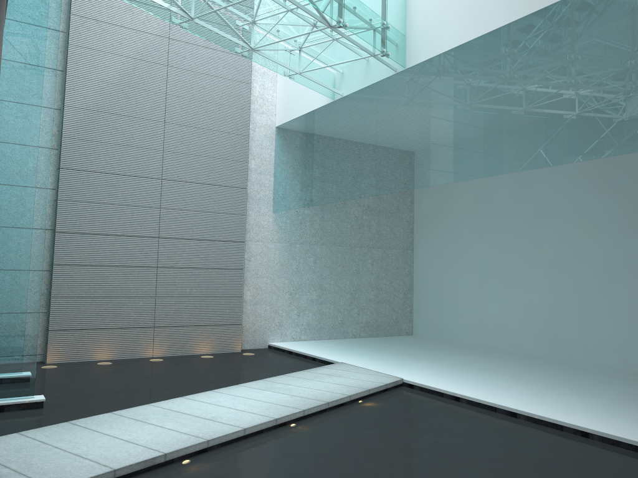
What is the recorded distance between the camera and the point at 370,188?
202 inches

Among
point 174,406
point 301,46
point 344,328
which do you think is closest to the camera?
point 174,406

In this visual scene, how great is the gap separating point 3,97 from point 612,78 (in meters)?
3.81

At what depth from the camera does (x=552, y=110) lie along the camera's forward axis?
356 cm

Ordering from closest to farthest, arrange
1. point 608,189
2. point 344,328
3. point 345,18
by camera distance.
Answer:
point 345,18 → point 608,189 → point 344,328

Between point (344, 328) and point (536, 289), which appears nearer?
point (536, 289)

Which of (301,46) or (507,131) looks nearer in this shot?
(507,131)

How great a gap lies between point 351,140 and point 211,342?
267 cm

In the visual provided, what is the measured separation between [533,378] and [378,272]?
121 inches

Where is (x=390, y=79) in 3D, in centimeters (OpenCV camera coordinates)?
(65, -127, 500)

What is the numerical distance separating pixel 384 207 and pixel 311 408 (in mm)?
4513

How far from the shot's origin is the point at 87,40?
18.2ft

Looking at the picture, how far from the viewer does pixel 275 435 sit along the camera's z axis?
3.11 metres

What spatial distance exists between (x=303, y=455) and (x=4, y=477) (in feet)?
4.32

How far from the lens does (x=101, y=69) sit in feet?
18.4

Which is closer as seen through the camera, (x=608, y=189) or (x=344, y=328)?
(x=608, y=189)

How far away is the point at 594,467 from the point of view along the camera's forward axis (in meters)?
2.71

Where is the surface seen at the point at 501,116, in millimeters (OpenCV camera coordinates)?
(1291, -729, 3899)

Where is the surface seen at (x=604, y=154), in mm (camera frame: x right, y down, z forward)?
(1674, -383, 3243)

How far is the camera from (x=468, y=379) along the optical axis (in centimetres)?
462

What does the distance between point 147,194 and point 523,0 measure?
3.96 metres

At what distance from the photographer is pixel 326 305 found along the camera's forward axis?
709 cm

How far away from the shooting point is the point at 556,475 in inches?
102
